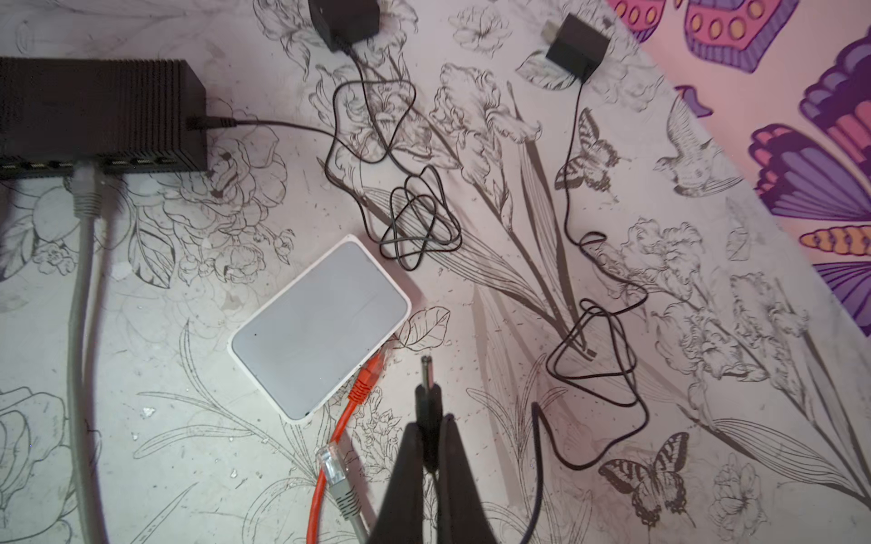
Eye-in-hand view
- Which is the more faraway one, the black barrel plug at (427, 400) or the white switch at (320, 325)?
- the white switch
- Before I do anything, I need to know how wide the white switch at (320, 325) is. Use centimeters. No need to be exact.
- approximately 7 cm
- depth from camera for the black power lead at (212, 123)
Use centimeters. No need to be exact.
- approximately 22 cm
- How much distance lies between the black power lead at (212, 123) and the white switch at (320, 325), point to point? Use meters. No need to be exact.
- approximately 0.16 m
